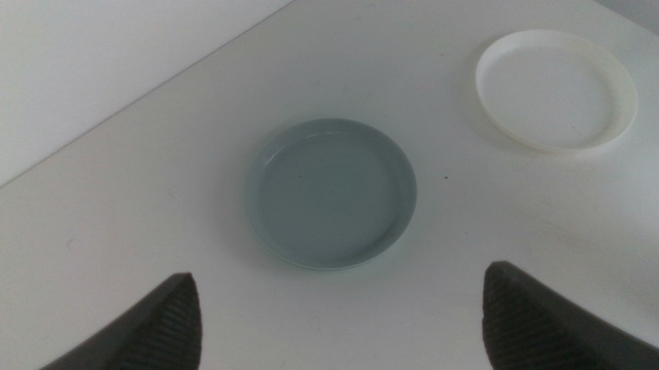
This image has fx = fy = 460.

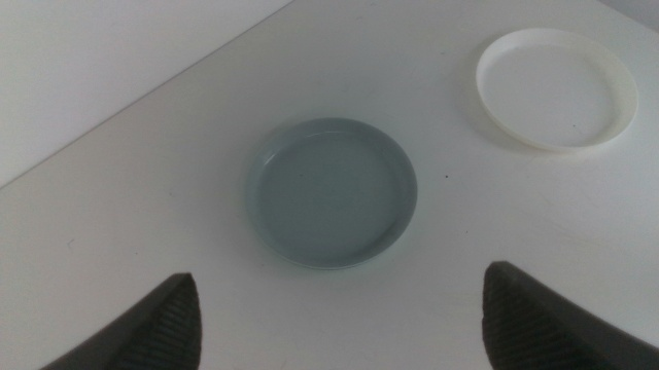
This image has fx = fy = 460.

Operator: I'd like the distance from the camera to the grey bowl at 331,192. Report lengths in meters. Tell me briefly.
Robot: Roughly 0.528 meters from the viewpoint.
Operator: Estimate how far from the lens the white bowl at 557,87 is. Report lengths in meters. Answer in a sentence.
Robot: I'd estimate 0.590 meters.
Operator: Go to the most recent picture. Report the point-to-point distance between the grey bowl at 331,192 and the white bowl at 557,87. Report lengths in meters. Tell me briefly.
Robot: About 0.319 meters apart.
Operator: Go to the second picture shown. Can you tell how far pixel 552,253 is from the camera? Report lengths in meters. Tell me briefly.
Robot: Roughly 0.473 meters.
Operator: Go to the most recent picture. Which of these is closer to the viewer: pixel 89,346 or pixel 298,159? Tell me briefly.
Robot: Pixel 89,346, by the look of it.
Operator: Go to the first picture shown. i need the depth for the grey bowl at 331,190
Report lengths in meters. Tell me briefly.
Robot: 0.530 meters.
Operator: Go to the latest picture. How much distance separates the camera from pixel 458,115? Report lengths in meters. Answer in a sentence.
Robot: It's about 0.579 meters away.
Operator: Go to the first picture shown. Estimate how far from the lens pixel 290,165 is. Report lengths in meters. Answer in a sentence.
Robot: Pixel 290,165 sits about 0.550 meters away.
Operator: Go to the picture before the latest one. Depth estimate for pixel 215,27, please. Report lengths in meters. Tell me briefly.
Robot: 0.616 meters, roughly.
